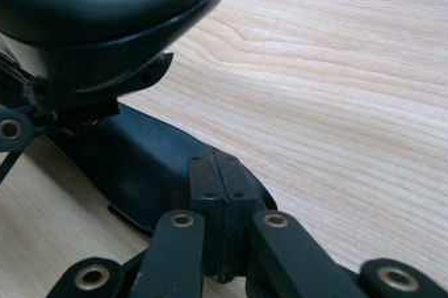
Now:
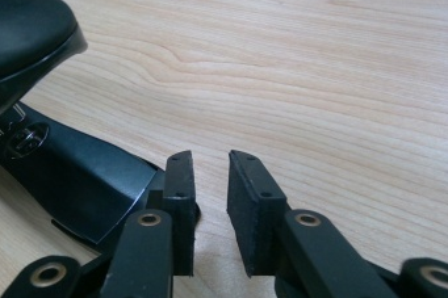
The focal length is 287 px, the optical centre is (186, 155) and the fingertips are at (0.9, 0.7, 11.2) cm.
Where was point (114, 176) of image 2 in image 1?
[177, 162]
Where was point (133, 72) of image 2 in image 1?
[190, 50]
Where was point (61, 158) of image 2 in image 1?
[118, 139]
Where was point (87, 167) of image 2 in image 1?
[147, 150]
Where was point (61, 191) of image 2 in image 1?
[119, 175]
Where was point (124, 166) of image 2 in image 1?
[187, 152]
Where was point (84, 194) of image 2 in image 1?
[145, 181]
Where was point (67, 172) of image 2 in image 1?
[126, 155]
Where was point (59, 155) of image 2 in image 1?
[116, 136]
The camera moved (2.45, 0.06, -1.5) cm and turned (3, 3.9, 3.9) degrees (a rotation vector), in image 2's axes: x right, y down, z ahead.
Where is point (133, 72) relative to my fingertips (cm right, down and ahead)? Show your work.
Same point in image 1: (190, 50)
Lens distortion: small
Corrected for the turn = (190, 50) rotated by (-3, -3.9, -3.9) degrees = (164, 67)
Parallax in x = 164 - 133 = 31 px
Pixels from centre = 164 - 186 = -22 px
Depth = (focal length * move right - pixels from centre * move ahead) / parallax = (287 * 2.45 - (-22) * (-1.5)) / 31 = (703.15 - 33) / 31 = 670.15 / 31 = 21.6 cm
Right of the camera = (x - centre x) * depth / focal length = (133 - 186) * 21.6 / 287 = -4.0 cm
Down from the camera = (y - centre y) * depth / focal length = (72 - 155) * 21.6 / 287 = -6.2 cm
From the fingertips = (right, down, depth) - fingertips = (-4.0, -6.2, 21.6) - (0.9, 0.7, 11.2) = (-4.9, -6.9, 10.4) cm
Would the fingertips close on that exact spot? no
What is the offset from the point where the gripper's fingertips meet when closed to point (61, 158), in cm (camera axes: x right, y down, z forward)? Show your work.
Same point in image 1: (118, 139)
Lens distortion: small
Corrected for the turn = (118, 139) rotated by (-3, -3.9, -3.9) degrees = (97, 159)
Parallax in x = 97 - 61 = 36 px
Pixels from centre = 97 - 186 = -89 px
Depth = (focal length * move right - pixels from centre * move ahead) / parallax = (287 * 2.45 - (-89) * (-1.5)) / 36 = (703.15 - 133.5) / 36 = 569.65 / 36 = 15.8 cm
Right of the camera = (x - centre x) * depth / focal length = (61 - 186) * 15.8 / 287 = -6.9 cm
Down from the camera = (y - centre y) * depth / focal length = (158 - 155) * 15.8 / 287 = 0.2 cm
From the fingertips = (right, down, depth) - fingertips = (-6.9, 0.2, 15.8) - (0.9, 0.7, 11.2) = (-7.8, -0.5, 4.6) cm
Would the fingertips close on that exact spot? no
